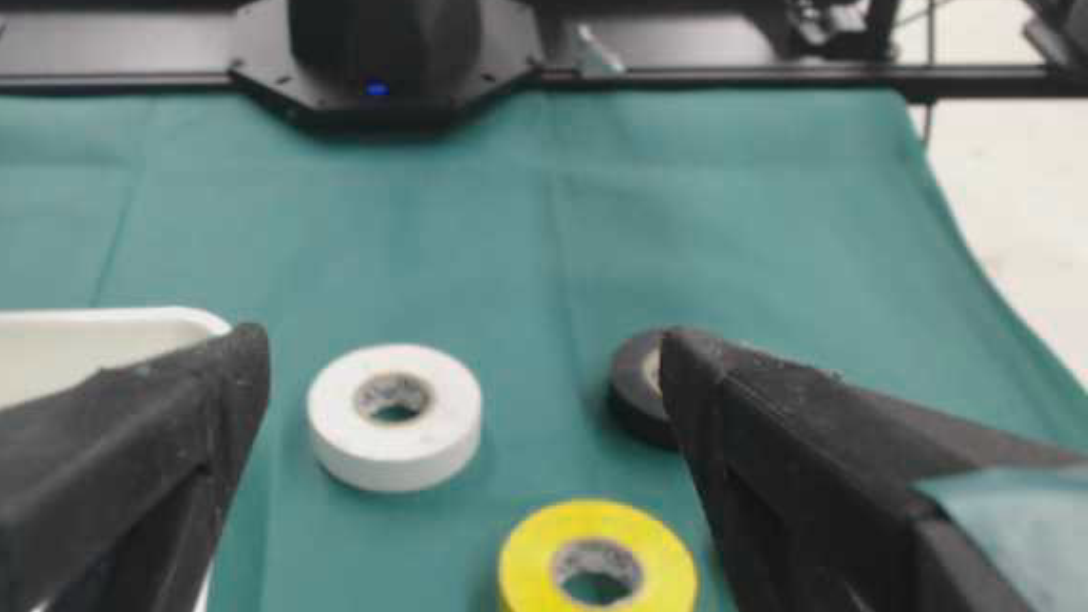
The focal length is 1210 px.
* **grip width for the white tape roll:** 0.074 m
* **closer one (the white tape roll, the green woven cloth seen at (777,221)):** The white tape roll
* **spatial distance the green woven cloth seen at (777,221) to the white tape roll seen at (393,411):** 0.267 m
